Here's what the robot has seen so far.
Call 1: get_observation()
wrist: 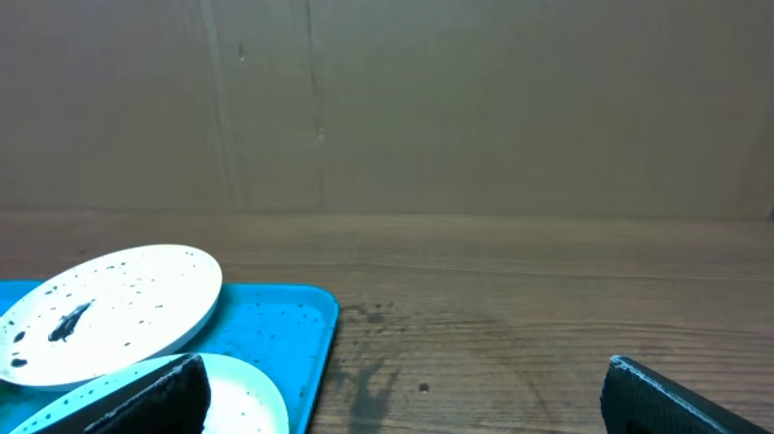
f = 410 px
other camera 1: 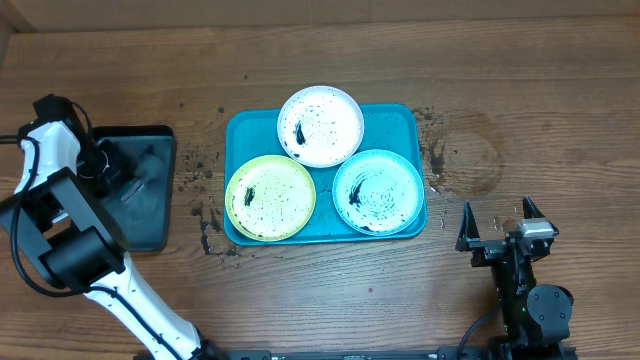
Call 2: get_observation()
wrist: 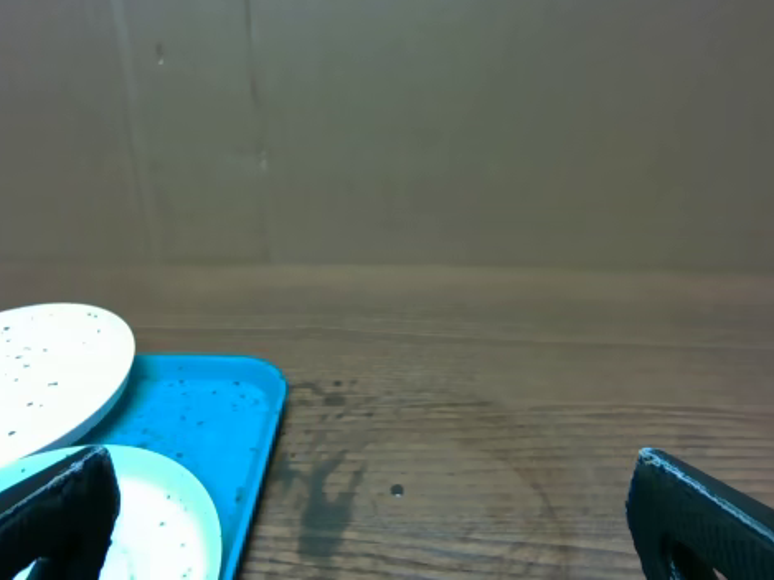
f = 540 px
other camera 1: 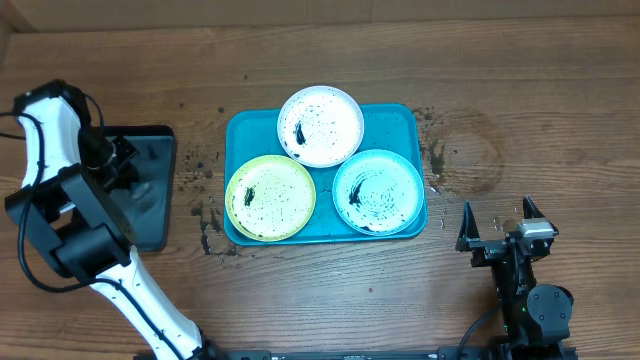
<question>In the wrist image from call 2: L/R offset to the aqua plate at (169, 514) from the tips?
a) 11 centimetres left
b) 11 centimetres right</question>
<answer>a</answer>
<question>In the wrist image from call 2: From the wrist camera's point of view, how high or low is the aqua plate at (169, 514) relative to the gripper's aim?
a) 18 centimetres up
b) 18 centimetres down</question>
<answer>b</answer>
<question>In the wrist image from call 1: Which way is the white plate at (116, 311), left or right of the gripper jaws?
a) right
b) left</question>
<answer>b</answer>
